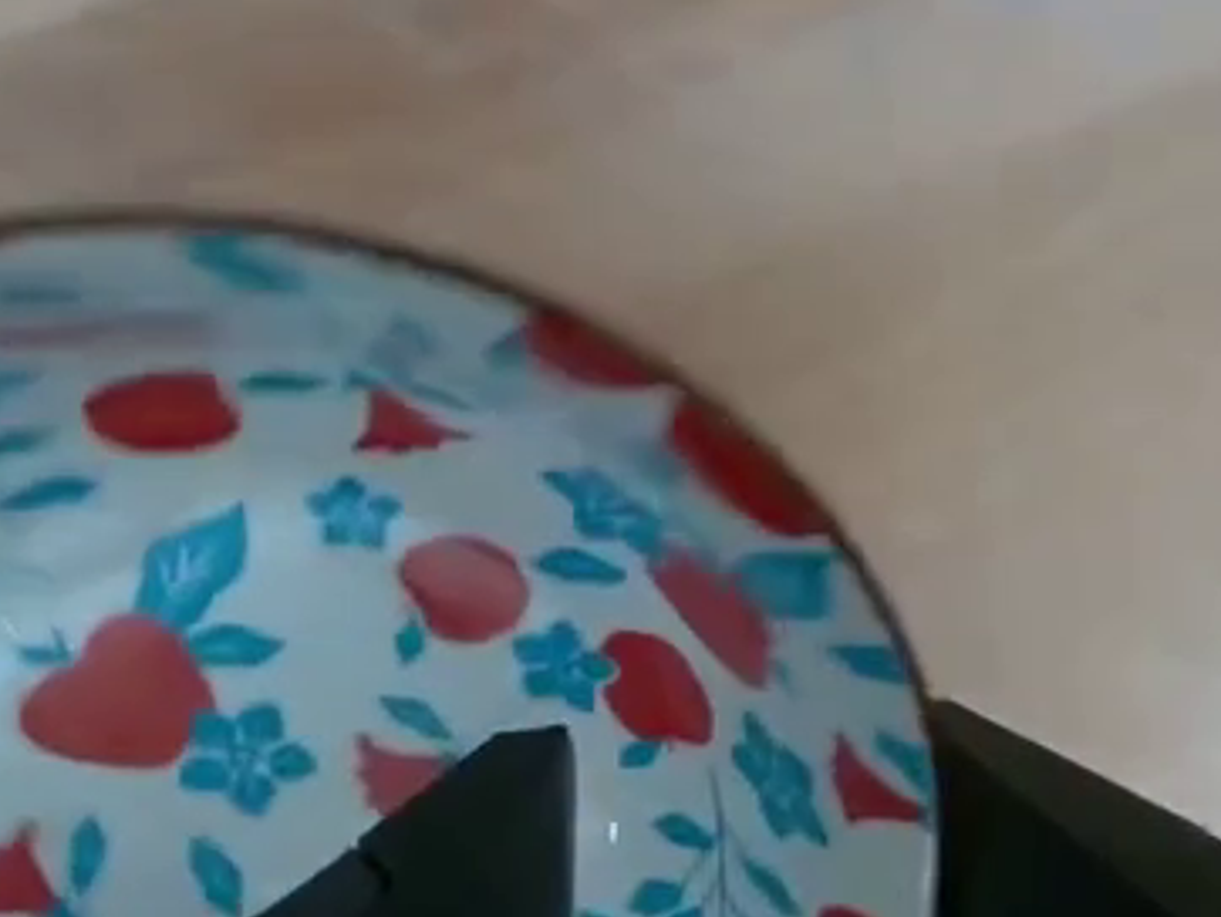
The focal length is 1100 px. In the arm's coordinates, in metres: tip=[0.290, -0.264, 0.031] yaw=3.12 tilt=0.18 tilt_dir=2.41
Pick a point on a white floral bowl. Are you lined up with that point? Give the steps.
White floral bowl: at (92, 527)
Spot straight below the gripper: (668, 569)
Error right in the image ~ -0.068 m
Error up in the image ~ 0.012 m
Image right, in the arm's axes = (cos(yaw), sin(yaw)) = (cos(3.12), sin(3.12)) = (-1.000, 0.022)
Image up, in the arm's axes = (-sin(yaw), cos(yaw)) = (-0.022, -1.000)
Move = error right * image right + error up * image up = -0.068 * (-1.000, 0.022) + 0.012 * (-0.022, -1.000) = (0.068, -0.013) m
New position = tip + move = (0.290, -0.264) + (0.068, -0.013) = (0.358, -0.277) m
Distance to move = sqrt(0.068**2 + (-0.013)**2) = 0.069 m
Lined up (within 0.02 m)? 0.069 >= 0.02, so no
